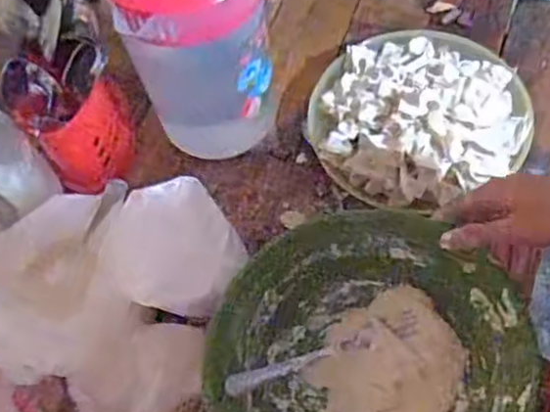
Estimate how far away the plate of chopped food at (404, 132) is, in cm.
65.9
